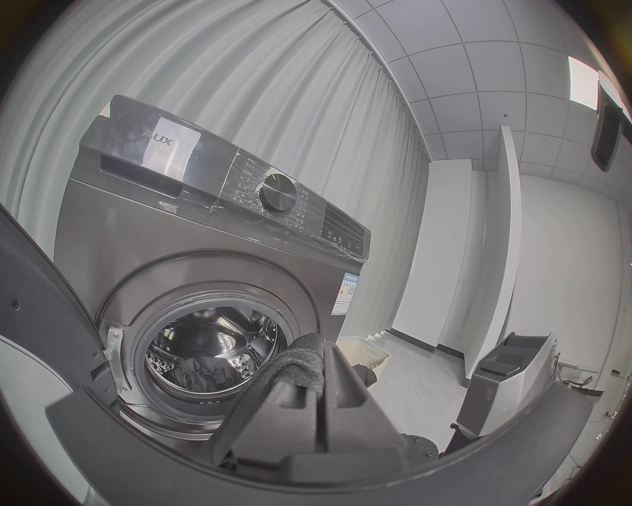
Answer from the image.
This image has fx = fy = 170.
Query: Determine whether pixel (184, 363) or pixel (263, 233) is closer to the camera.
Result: pixel (263, 233)
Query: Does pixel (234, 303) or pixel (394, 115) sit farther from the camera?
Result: pixel (394, 115)
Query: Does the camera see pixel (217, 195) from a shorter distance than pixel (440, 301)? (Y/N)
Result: Y
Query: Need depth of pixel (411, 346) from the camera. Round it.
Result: roughly 199 cm
